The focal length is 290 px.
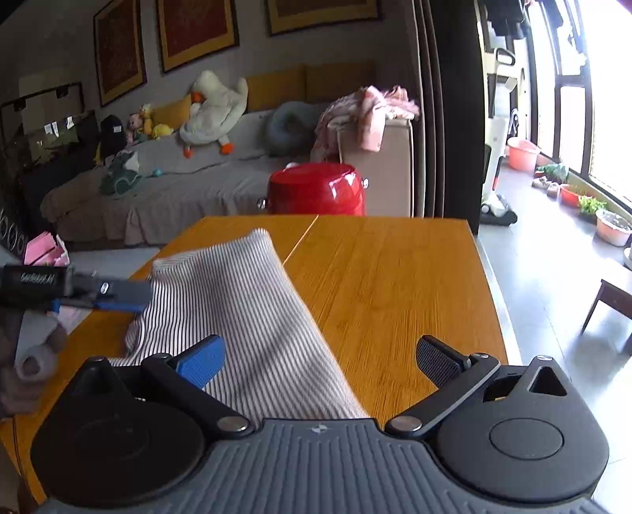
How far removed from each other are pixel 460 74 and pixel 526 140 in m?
2.722

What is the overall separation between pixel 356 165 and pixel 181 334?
796mm

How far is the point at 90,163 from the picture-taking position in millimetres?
1990

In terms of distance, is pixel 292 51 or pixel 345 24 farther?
pixel 292 51

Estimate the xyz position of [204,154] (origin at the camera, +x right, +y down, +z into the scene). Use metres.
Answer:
(-0.733, -0.730, 1.681)

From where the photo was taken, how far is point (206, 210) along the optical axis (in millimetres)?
1161

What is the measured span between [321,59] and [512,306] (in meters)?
1.639

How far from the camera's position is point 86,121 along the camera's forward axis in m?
1.937

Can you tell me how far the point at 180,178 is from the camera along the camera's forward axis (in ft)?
4.852

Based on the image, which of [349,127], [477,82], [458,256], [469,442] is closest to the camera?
[469,442]

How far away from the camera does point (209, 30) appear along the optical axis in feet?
4.698

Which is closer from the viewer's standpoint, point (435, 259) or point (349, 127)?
point (435, 259)

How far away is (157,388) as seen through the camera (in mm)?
69

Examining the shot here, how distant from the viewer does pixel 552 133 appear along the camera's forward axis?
2.381 meters

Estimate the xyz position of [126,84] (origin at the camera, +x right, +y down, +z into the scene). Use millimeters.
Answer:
(-1652, -1581, 1757)

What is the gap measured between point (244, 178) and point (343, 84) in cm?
84.3

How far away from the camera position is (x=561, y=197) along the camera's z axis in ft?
6.144

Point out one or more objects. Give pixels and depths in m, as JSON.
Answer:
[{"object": "red stool", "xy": [316, 190], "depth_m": 0.669}]
